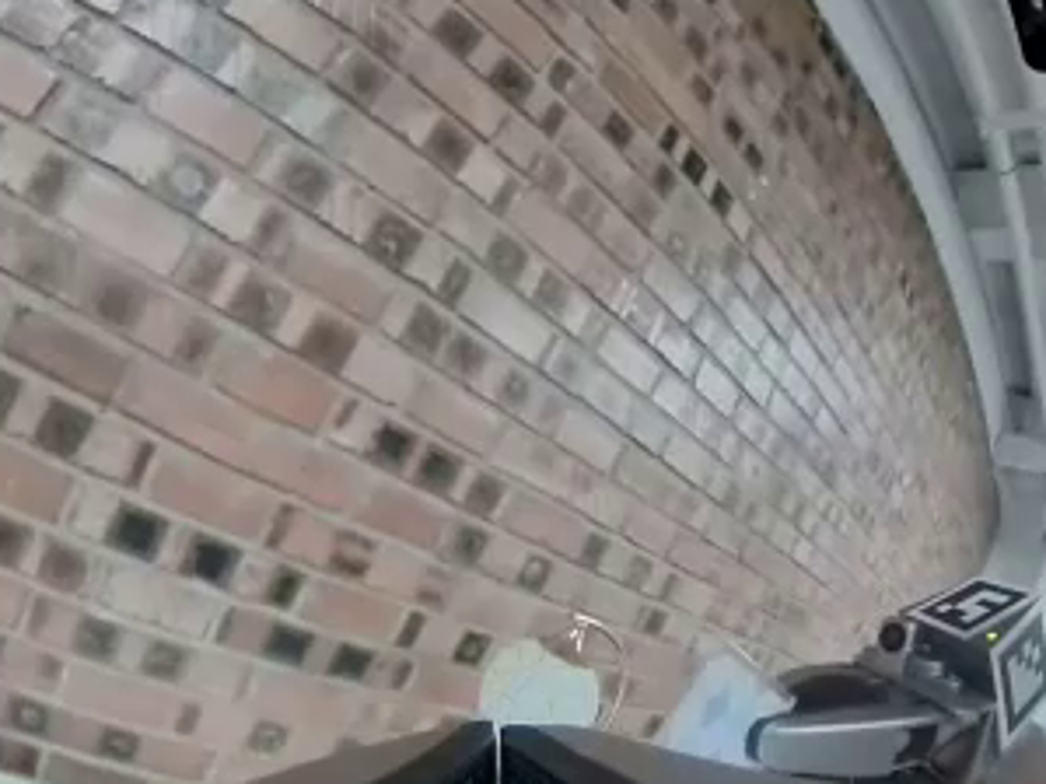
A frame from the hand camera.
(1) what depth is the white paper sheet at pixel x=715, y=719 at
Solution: about 23.2 centimetres
